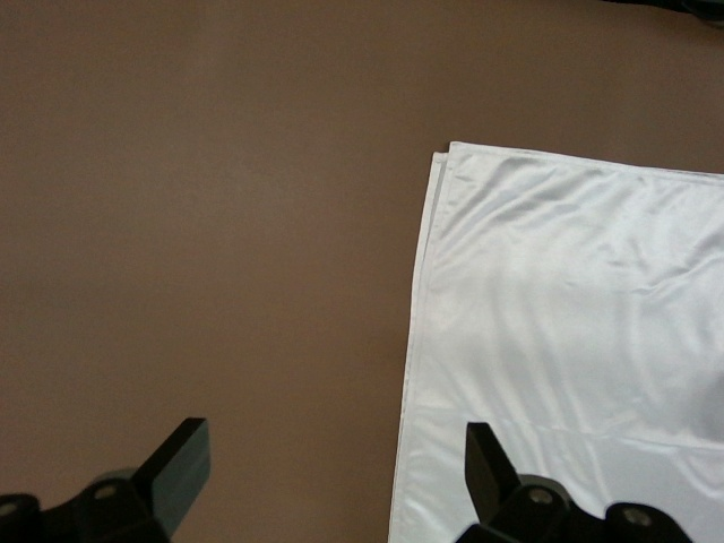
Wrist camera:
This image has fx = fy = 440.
**Question:** How far from the camera would you say the spot at pixel (101, 360) is? Reply in plain English.
**Answer:** I'd say 0.567 meters.

**Question:** Find the real distance, not the image one, between the spot at pixel (524, 104) and the spot at pixel (310, 233). Reply in plain English.
**Answer:** They're about 0.307 meters apart.

**Question:** What distance separates the spot at pixel (524, 104) from the camera? Reply in plain English.
**Answer:** I'd estimate 0.533 meters.

**Question:** How far away does the spot at pixel (465, 49) sit from the point where this was shot? Reply in plain English.
**Answer:** 0.529 meters or so.

